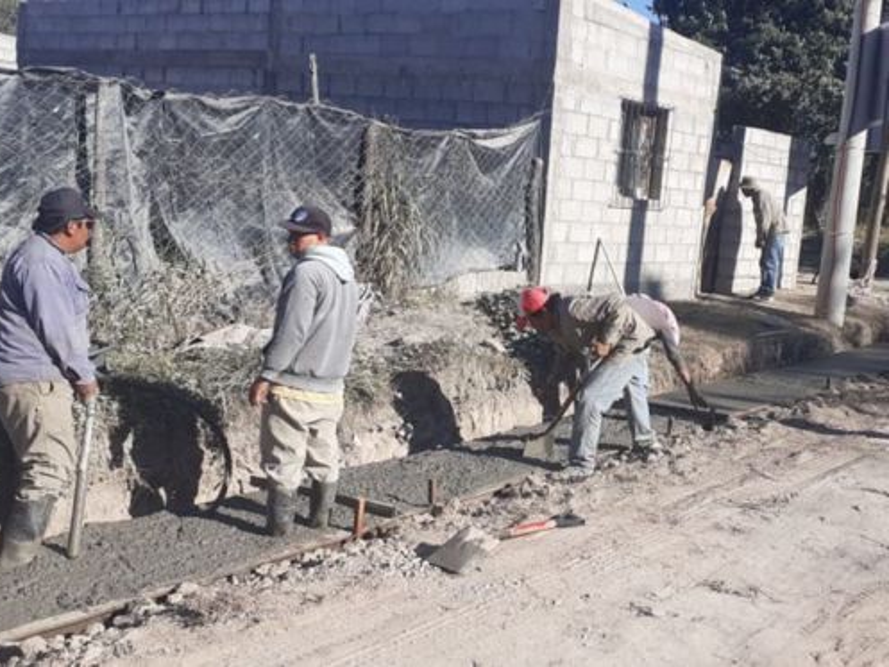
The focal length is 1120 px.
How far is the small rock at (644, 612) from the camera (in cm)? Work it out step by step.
Edge pixels: (629, 609), (663, 613)
Physical size ≈ 15.2 cm
Apparent size = √((663 − 629)² + (613 − 609)²) = 34 px
Depth = focal length × physical size ÷ apparent size = 1120 × 15.2 ÷ 34 = 500.7 cm
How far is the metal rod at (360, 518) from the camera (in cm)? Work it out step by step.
Edge pixels: (360, 496), (357, 539)
Physical size ≈ 22.3 cm
Apparent size = √((360 − 357)² + (539 − 496)²) = 43 px
Depth = focal length × physical size ÷ apparent size = 1120 × 22.3 ÷ 43 = 580.8 cm
